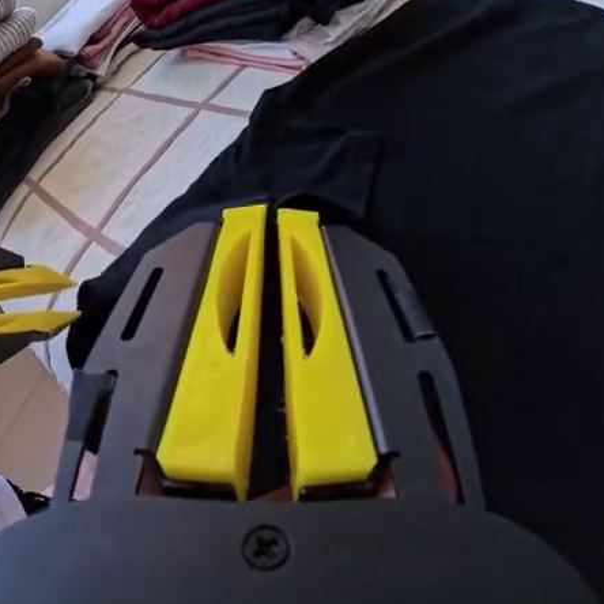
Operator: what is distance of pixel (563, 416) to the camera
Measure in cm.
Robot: 21.5cm
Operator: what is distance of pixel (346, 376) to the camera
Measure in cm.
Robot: 7.5cm
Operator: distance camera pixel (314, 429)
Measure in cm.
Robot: 6.7cm
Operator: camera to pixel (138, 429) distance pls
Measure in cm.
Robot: 6.3cm
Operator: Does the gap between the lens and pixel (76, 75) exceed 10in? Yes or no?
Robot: yes
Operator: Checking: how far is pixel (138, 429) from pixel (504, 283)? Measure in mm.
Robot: 268mm
